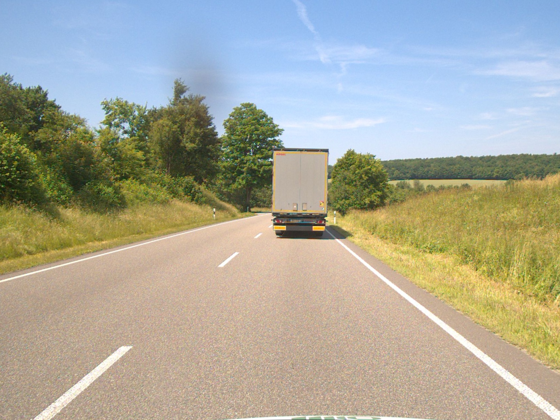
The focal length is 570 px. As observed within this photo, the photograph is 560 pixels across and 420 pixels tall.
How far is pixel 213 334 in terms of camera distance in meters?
6.83

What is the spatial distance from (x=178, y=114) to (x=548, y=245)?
61236mm

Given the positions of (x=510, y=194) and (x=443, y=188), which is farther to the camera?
(x=443, y=188)

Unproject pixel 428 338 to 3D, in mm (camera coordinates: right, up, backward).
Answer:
(1729, -1430, -6513)

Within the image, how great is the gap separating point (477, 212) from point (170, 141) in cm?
4630

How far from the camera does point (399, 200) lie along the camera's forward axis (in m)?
45.8

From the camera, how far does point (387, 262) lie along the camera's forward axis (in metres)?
15.1

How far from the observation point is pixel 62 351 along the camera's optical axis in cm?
598

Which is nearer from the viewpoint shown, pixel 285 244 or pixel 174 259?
pixel 174 259

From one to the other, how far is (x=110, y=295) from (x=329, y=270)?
5.78 metres

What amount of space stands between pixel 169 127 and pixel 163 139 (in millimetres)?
1370

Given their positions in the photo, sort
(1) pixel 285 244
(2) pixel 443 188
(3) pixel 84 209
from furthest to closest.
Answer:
1. (2) pixel 443 188
2. (3) pixel 84 209
3. (1) pixel 285 244

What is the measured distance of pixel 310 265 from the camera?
14.5 meters

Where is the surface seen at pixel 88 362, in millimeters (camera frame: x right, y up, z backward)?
(-1843, -1398, -5553)

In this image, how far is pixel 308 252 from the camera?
1844 cm

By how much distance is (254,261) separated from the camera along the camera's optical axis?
50.8ft

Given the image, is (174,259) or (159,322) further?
(174,259)

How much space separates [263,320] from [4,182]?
18.2 m

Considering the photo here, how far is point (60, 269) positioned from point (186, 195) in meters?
50.1

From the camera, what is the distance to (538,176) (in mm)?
26505

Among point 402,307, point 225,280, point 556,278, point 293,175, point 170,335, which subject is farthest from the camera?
point 293,175

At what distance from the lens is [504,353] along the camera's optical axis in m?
5.85

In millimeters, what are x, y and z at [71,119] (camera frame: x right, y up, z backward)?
(-17253, 7168, -47547)
